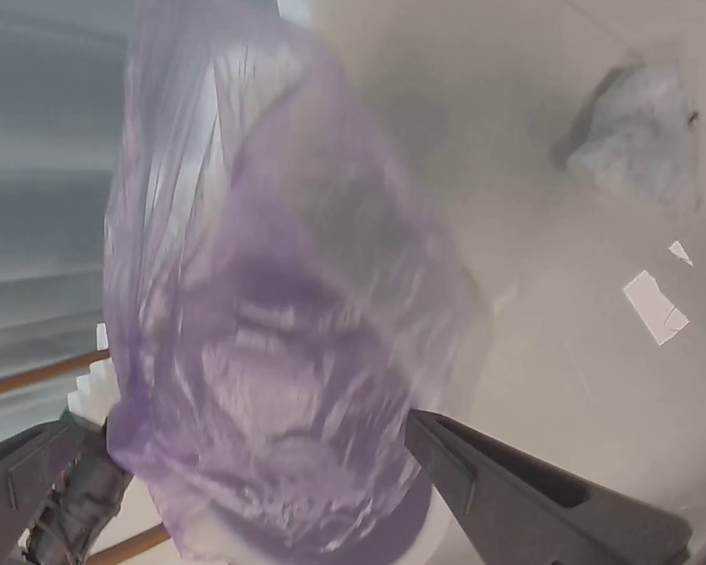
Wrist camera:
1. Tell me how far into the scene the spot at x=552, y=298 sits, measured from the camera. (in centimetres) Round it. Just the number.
32
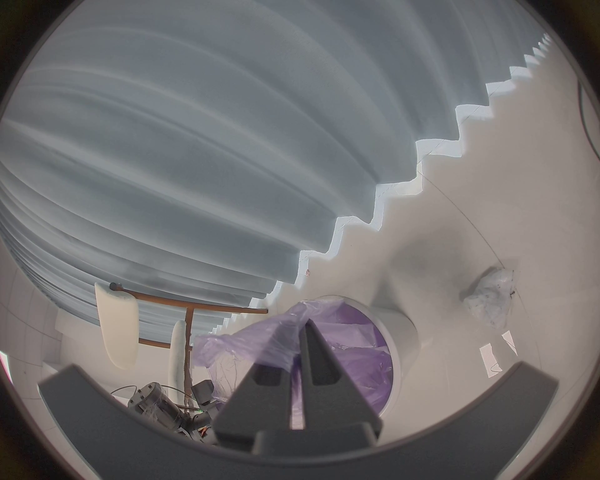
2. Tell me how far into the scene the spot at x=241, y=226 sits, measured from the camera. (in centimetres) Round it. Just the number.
53
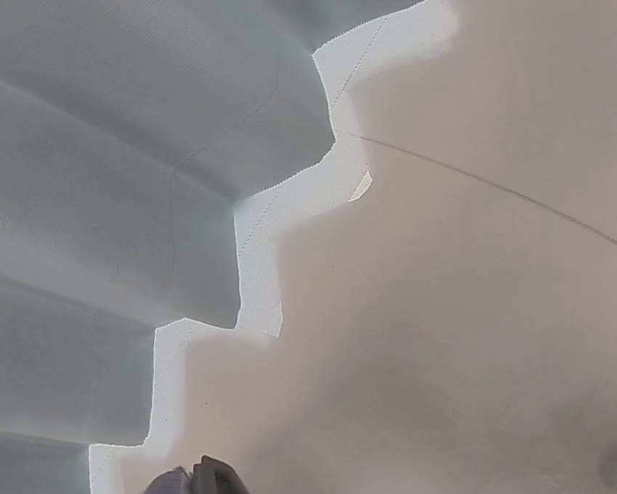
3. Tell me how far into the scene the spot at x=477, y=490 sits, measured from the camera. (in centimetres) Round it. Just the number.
21
